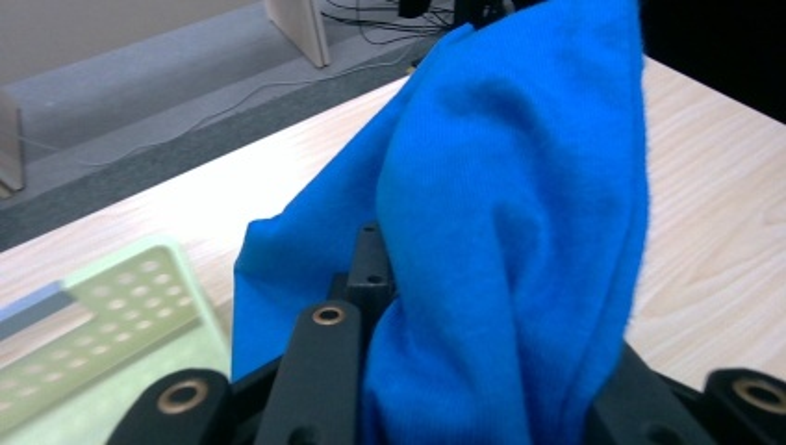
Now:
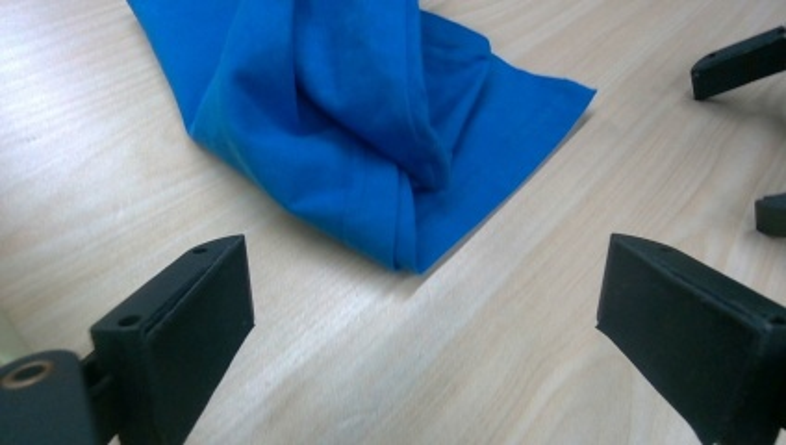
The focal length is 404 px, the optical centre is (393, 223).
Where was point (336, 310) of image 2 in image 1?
out of view
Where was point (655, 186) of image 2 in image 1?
out of view
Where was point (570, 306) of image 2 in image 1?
out of view
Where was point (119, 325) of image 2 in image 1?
on the gripper
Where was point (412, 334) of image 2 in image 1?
out of view
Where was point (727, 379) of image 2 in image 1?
on the gripper
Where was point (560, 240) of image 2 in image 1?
out of view
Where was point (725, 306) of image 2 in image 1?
on the gripper
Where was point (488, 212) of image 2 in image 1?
out of view
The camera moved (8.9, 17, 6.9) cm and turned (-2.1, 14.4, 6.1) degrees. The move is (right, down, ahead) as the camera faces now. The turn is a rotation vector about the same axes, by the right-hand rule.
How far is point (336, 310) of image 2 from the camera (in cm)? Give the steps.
Match in image 1: out of view, so can't triangulate
Depth ≈ 14.2 cm
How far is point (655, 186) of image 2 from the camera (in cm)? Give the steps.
Match in image 1: out of view, so can't triangulate
Depth ≈ 19.0 cm
